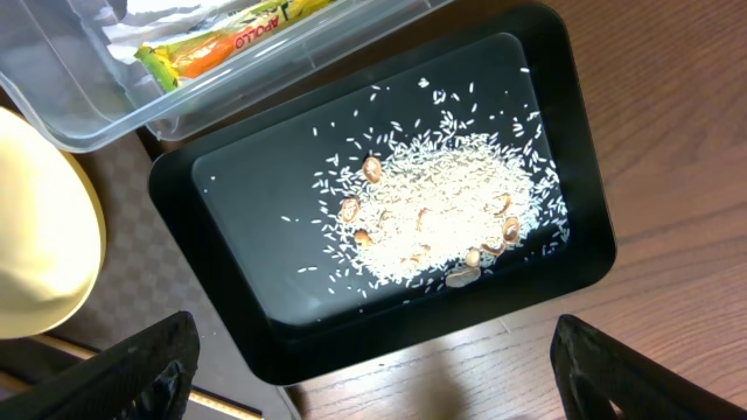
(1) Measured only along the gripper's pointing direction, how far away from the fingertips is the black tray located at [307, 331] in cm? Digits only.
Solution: 17.1
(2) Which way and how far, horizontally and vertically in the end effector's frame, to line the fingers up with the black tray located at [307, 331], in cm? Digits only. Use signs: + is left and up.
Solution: [5.3, -15.3]
